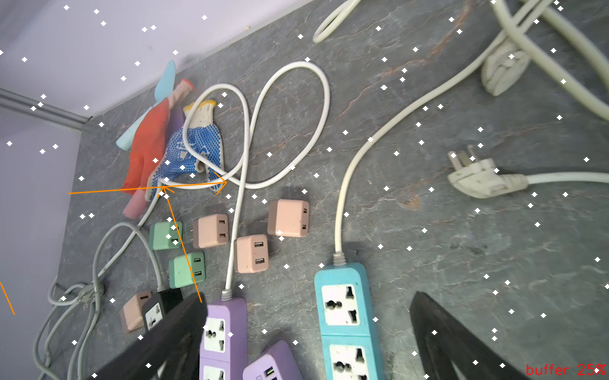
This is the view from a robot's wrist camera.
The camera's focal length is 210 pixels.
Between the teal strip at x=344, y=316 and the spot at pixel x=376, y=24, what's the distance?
325 mm
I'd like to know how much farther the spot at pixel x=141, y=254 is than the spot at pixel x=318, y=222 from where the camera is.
133 mm
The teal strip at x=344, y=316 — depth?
205 mm
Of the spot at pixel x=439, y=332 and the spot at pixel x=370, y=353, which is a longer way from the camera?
the spot at pixel x=370, y=353
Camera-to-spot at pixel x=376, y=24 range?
278 mm
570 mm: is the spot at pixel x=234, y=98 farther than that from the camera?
no
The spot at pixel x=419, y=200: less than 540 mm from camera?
yes
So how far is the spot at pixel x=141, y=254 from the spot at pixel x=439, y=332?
483 mm
